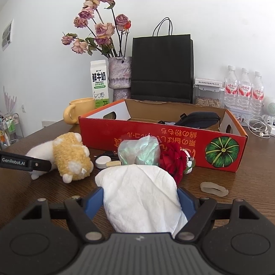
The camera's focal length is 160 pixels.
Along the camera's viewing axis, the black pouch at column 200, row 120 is 11 inches out.
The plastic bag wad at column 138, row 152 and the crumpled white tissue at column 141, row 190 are 3 inches apart.
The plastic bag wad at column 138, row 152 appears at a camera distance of 9 inches.
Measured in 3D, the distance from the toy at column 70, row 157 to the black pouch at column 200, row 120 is 9 inches.
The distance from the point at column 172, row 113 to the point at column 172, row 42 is 12 inches.
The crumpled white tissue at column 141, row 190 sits 5 inches from the camera.
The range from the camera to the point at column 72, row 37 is 24 inches.
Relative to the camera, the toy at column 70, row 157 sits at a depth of 9 inches.
